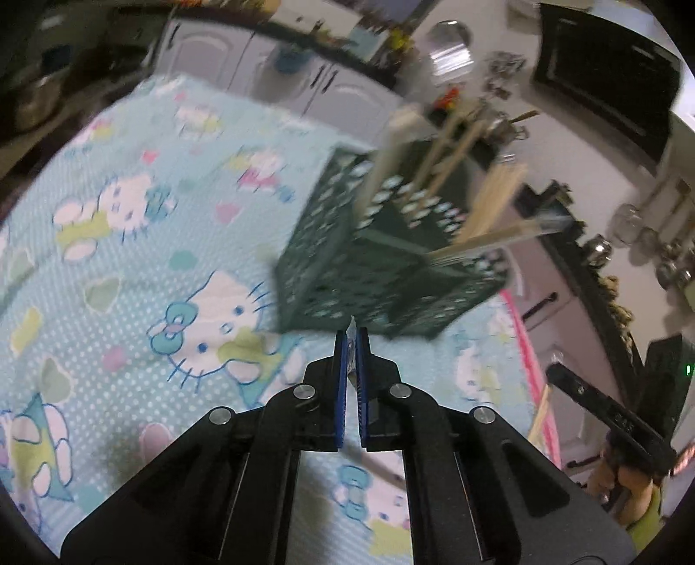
nearer the camera, pixel <481, 206> or pixel <440, 253>: pixel <440, 253>
pixel <209, 104> depth value: 35.5 centimetres
measured depth of pixel <310, 411>: 7.4 centimetres
